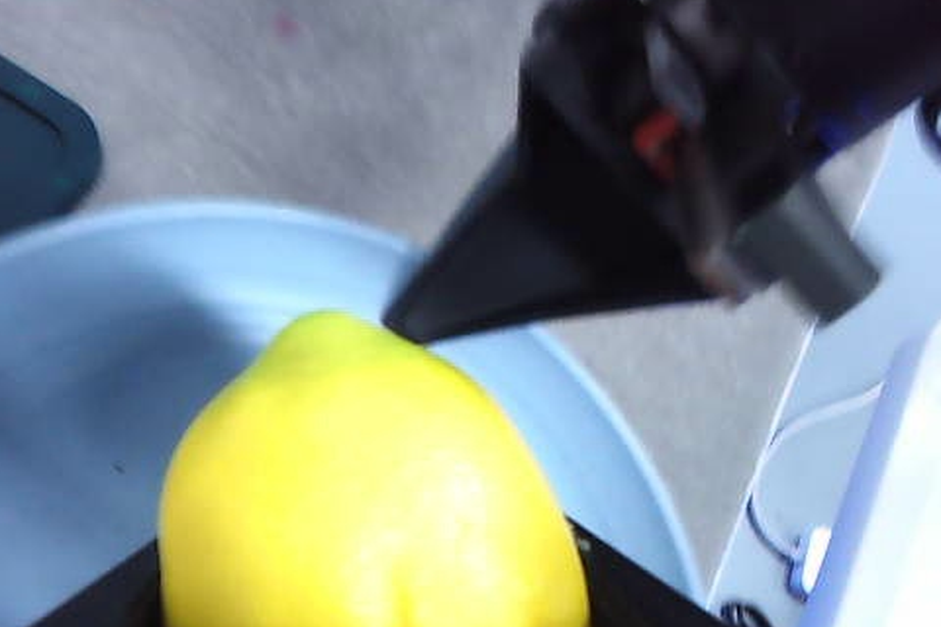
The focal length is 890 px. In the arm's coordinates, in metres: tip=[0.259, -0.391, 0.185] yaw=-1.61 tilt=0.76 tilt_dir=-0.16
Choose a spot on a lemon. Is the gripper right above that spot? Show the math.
Lemon: at (373, 582)
Going straight down, the gripper lands at: (375, 547)
Error right in the picture ~ -0.006 m
Error up in the picture ~ -0.012 m
Picture right, in the arm's axes = (cos(yaw), sin(yaw)) = (cos(-1.61), sin(-1.61)) = (-0.039, -0.999)
Picture up, in the arm's axes = (-sin(yaw), cos(yaw)) = (0.999, -0.039)
Move = error right * picture right + error up * picture up = -0.006 * (-0.039, -0.999) + (-0.012) * (0.999, -0.039) = (-0.012, 0.006) m
Goal = tip + move = (0.259, -0.391) + (-0.012, 0.006) = (0.247, -0.385) m
Distance to move = sqrt((-0.012)**2 + 0.006**2) = 0.013 m
Lined up (within 0.02 m)? 0.013 < 0.02, so yes
